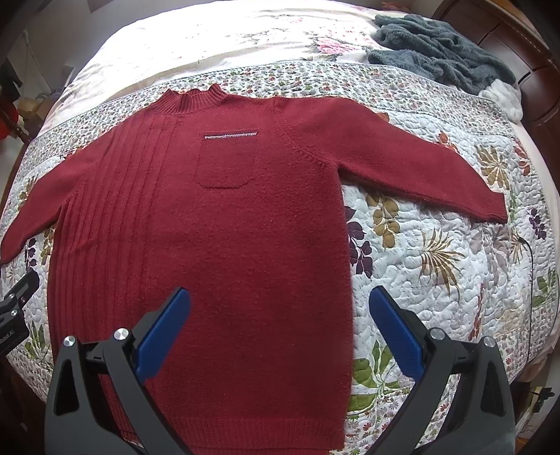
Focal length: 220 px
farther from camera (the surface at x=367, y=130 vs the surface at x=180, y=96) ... the surface at x=180, y=96
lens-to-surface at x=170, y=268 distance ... 232 millimeters
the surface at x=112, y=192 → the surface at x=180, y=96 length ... 240 millimeters
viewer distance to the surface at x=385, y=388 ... 185 millimeters
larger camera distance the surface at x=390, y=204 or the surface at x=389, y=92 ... the surface at x=389, y=92
